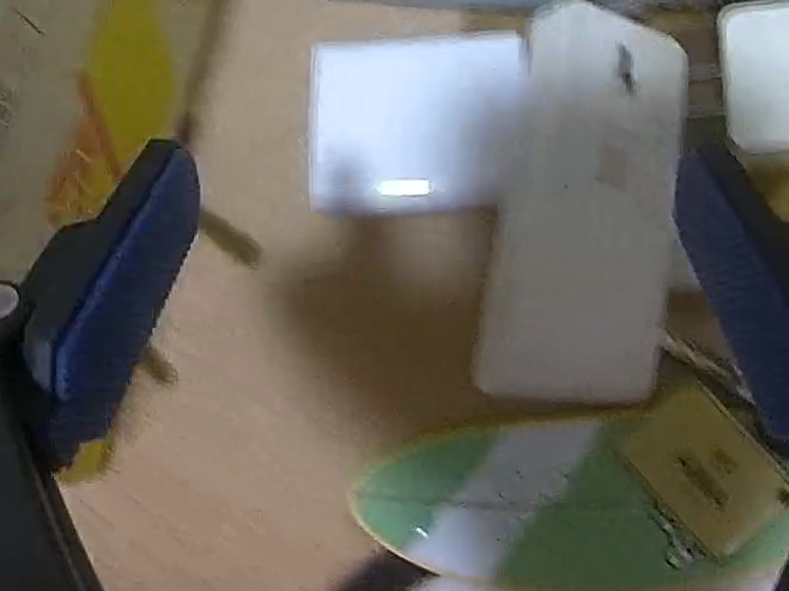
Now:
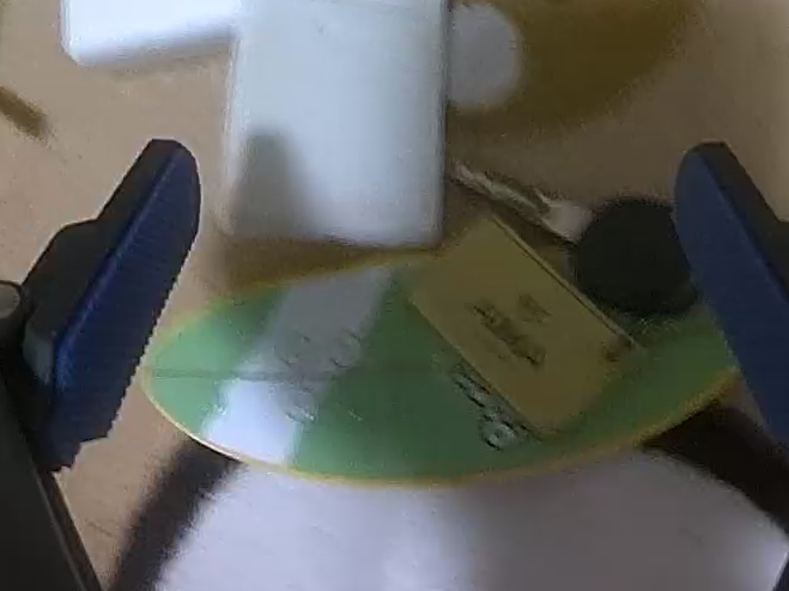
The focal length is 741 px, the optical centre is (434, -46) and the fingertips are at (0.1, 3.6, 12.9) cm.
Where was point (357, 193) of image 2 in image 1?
[589, 358]
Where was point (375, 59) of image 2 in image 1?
[619, 246]
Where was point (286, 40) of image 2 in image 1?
[549, 224]
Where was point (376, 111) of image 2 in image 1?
[617, 293]
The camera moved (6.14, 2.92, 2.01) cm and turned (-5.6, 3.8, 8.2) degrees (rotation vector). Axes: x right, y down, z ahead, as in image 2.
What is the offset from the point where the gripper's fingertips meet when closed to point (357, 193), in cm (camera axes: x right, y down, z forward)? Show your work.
Same point in image 1: (589, 358)
Lens distortion: too large to triangulate
Depth by eye ≈ 15.8 cm
Right of the camera ≈ -1.7 cm
Down from the camera ≈ 5.3 cm
Offset = (right, down, depth) - fingertips = (-1.7, 5.3, 15.8) - (0.1, 3.6, 12.9) = (-1.8, 1.7, 2.9) cm
Between the fingers? no
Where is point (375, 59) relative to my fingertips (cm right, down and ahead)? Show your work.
Same point in image 1: (619, 246)
Lens distortion: too large to triangulate
Depth by eye ≈ 17.1 cm
Right of the camera = (x - centre x) · depth / focal length = (375 - 434) · 17.1 / 741 = -1.4 cm
Down from the camera = (y - centre y) · depth / focal length = (59 - (-46)) · 17.1 / 741 = 2.4 cm
Offset = (right, down, depth) - fingertips = (-1.4, 2.4, 17.1) - (0.1, 3.6, 12.9) = (-1.5, -1.2, 4.2) cm
Between the fingers? no
